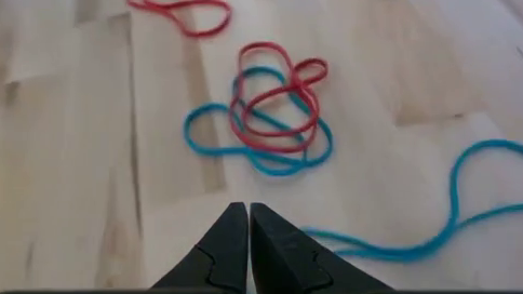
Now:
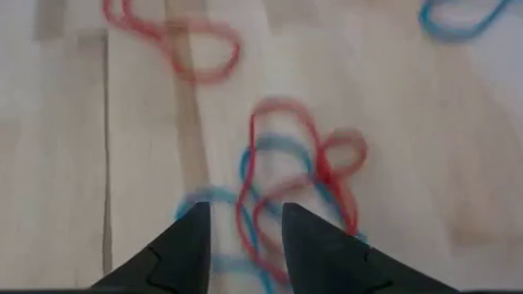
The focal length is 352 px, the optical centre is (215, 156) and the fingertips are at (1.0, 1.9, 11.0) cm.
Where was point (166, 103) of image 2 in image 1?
[176, 54]
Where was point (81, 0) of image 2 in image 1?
out of view
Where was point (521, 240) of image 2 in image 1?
[448, 116]
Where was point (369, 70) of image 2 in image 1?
[331, 19]
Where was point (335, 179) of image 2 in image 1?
[304, 87]
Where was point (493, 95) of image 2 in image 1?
[430, 26]
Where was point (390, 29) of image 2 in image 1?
out of view
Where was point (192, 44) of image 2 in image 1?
[195, 14]
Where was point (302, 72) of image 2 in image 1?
[279, 25]
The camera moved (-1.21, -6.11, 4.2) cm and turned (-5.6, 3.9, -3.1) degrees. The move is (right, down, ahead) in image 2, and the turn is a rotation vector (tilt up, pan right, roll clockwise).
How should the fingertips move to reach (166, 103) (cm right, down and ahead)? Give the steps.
In image 1: (176, 54)
Lens distortion: small
Without the rotation = (176, 54) rotated by (5.6, -3.9, 3.1) degrees = (157, 12)
Shift in y = 12 − 103 = -91 px
Pixels from centre = 12 − 156 = -144 px
Depth = (focal length × move down − pixels from centre × move ahead) / shift = (352 × (-6.11) − (-144) × 4.2) / (-91) = (-2150.72 − (-604.8)) / (-91) = -1545.92 / (-91) = 17.0 cm
Right of the camera = (x − centre x) × depth / focal length = (166 − 215) × 17.0 / 352 = -2.4 cm
Down from the camera = (y − centre y) × depth / focal length = (103 − 156) × 17.0 / 352 = -2.6 cm
From the fingertips = (right, down, depth) − fingertips = (-2.4, -2.6, 17.0) − (1.0, 1.9, 11.0) = (-3.4, -4.5, 6.0) cm
Would closing now pinch that exact spot? no
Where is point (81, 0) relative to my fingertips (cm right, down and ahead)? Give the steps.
In image 1: out of view, so can't triangulate
Depth ≈ 20.3 cm
Right of the camera = (x − centre x) × depth / focal length = (81 − 215) × 20.3 / 352 = -7.7 cm
Down from the camera = (y − centre y) × depth / focal length = (0 − 156) × 20.3 / 352 = -9.0 cm
From the fingertips = (right, down, depth) − fingertips = (-7.7, -9.0, 20.3) − (1.0, 1.9, 11.0) = (-8.7, -10.9, 9.3) cm
Would closing now pinch that exact spot? no
